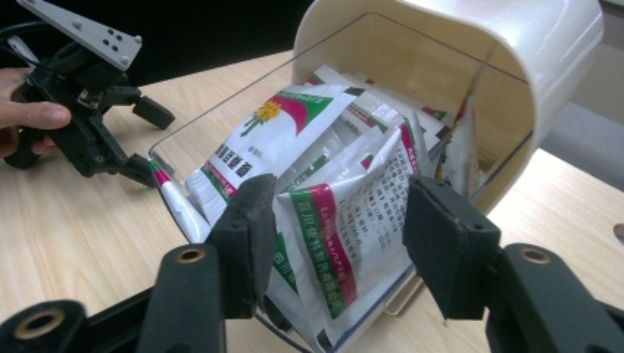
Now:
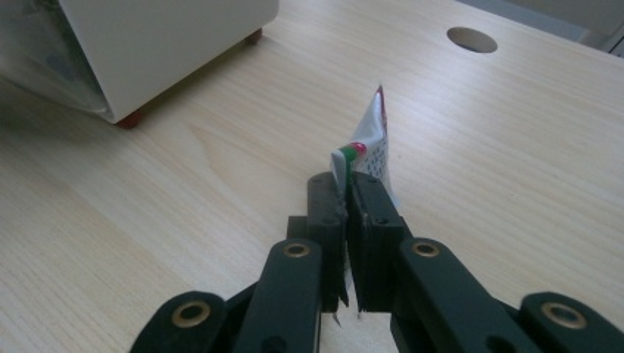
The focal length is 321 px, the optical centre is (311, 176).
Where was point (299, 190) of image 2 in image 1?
out of view
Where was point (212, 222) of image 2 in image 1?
out of view
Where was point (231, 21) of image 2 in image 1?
hidden
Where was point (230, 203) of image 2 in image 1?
out of view
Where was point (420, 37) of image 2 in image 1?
[589, 234]
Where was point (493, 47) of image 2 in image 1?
out of view
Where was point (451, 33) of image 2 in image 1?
[616, 229]
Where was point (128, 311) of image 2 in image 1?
out of view
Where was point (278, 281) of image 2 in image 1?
on the gripper
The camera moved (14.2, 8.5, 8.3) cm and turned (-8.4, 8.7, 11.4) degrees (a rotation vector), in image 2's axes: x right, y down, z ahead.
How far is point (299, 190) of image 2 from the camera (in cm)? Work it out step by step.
In image 1: out of view, so can't triangulate
Depth ≈ 17.3 cm
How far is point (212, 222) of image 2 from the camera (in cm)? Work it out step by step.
In image 1: out of view, so can't triangulate
Depth ≈ 15.5 cm
